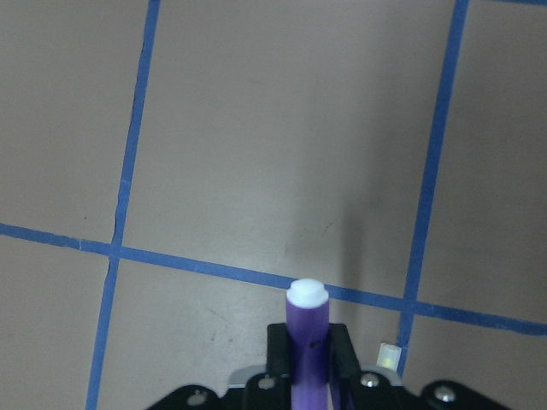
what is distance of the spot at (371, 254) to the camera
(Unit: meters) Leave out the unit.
0.309
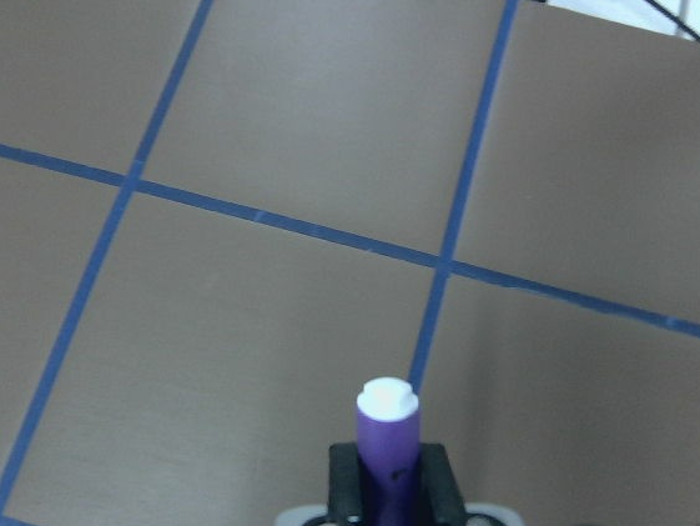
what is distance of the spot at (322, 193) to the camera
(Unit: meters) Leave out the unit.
0.434
